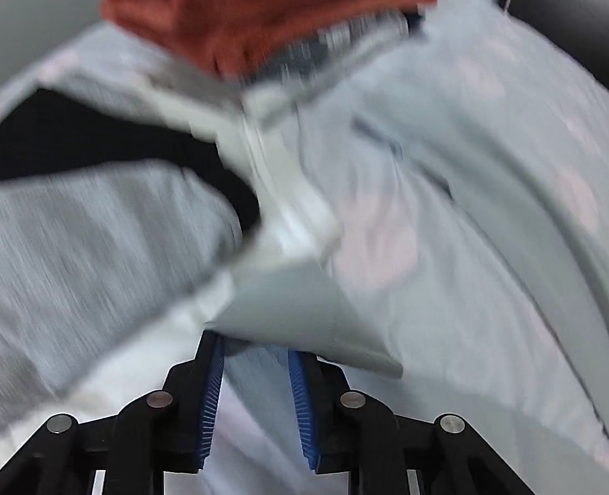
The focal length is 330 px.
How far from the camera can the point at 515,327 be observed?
20.8 cm

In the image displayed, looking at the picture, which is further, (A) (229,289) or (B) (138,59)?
(B) (138,59)

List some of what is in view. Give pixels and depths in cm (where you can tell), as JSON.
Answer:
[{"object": "bed", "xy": [525, 218], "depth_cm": 25.3}, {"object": "pale blue-grey garment", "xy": [297, 310]}]

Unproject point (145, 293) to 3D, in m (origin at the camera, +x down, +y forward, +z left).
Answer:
(0.022, 0.146, 0.075)

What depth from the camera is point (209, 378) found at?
0.086m

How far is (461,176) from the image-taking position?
0.266 m

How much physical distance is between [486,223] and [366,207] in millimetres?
105

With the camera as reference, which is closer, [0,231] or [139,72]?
[0,231]

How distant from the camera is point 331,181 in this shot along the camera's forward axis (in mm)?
251

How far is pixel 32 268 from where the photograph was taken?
12.7cm

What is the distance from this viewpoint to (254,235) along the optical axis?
0.628ft

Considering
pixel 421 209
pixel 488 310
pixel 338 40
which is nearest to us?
pixel 488 310

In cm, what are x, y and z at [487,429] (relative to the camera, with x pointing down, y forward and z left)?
(11.8, 17.6, -12.7)

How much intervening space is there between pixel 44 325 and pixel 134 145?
0.380 ft

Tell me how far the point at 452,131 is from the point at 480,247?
12.6 centimetres

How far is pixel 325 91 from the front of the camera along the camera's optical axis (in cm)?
30.3

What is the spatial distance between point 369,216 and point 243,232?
0.325 feet

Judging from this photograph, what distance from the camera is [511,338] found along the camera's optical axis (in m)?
0.204
